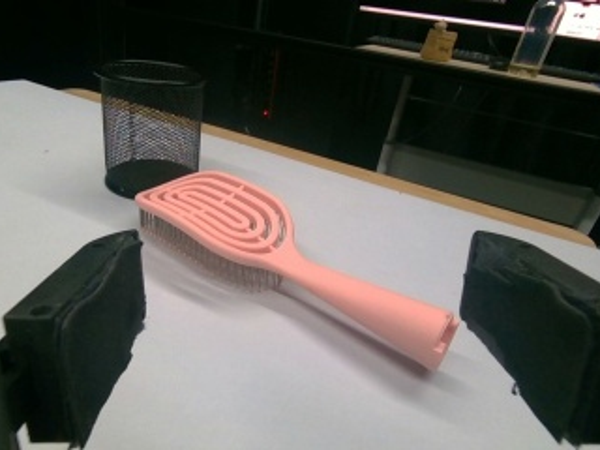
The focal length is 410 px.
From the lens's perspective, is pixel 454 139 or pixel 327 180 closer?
pixel 327 180

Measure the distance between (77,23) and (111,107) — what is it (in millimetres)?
1235

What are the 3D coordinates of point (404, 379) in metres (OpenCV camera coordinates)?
(0.053, 0.079, 0.213)

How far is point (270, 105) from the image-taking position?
6.235 feet

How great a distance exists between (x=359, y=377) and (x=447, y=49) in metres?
1.22

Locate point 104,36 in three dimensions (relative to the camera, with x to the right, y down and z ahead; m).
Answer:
(-0.688, -0.663, 1.374)

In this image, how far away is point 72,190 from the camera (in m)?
0.33

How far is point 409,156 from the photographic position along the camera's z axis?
1.75 meters

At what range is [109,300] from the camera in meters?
0.07

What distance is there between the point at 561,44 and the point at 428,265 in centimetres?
147.8

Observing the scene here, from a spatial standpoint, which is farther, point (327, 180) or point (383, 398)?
point (327, 180)

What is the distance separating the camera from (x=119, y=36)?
144.6cm

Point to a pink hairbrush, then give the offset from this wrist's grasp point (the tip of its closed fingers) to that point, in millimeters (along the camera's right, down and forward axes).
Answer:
(274, 254), offset (-15, 11, 132)

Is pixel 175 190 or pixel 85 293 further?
pixel 175 190

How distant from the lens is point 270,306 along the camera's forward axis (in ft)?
0.80

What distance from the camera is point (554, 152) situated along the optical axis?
1566 millimetres

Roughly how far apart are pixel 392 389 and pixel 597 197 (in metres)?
1.67

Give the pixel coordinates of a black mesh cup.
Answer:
(147,120)

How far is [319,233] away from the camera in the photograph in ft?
1.10
